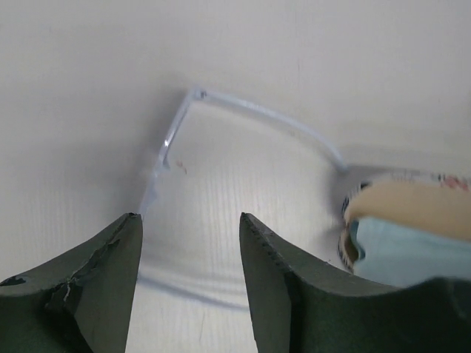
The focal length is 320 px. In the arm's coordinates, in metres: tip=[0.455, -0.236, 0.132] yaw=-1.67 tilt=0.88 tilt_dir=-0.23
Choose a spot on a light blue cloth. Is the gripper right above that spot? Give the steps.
Light blue cloth: pixel (407, 255)
Going straight down, the gripper lands at: (170, 202)
Gap right in the picture ≈ 0.192 m
Gap up in the picture ≈ -0.043 m
Picture right, in the arm's axes = (cos(yaw), sin(yaw)) = (cos(-1.67), sin(-1.67)) = (-0.099, -0.995)
Picture up, in the arm's axes = (-sin(yaw), cos(yaw)) = (0.995, -0.099)
Move = gap right * picture right + gap up * picture up = 0.192 * (-0.099, -0.995) + (-0.043) * (0.995, -0.099) = (-0.062, -0.187) m
Target = tip + move = (0.455, -0.236) + (-0.062, -0.187) = (0.393, -0.423) m
Length of the move = sqrt((-0.062)^2 + (-0.187)^2) = 0.197 m
Lined up (within 0.02 m)? 0.197 >= 0.02, so no
